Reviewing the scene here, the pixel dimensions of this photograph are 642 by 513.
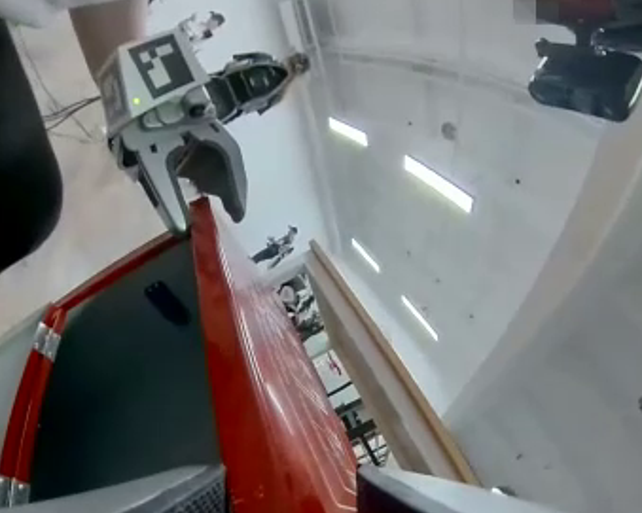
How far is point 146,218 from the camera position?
1.769 meters

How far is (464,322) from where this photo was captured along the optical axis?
5622mm

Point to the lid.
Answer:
(256, 424)

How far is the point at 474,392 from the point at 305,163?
19.632ft

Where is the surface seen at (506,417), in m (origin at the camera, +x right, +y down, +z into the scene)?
(3.872, 3.029, 4.694)

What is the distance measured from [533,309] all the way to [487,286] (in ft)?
9.741

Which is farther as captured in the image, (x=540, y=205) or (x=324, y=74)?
(x=324, y=74)

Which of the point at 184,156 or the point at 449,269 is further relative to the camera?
the point at 449,269

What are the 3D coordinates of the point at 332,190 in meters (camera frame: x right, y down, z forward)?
(0.298, -1.713, 7.528)

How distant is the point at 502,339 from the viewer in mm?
2366

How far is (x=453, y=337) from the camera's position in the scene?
6.190m

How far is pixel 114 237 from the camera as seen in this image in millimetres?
1282

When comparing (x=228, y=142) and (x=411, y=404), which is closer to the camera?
(x=228, y=142)

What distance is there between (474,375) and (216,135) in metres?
3.688

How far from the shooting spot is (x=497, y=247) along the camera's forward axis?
4.109 m

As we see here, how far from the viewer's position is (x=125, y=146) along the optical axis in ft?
0.764

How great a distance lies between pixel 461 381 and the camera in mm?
6289

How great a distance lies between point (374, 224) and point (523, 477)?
6.976 meters
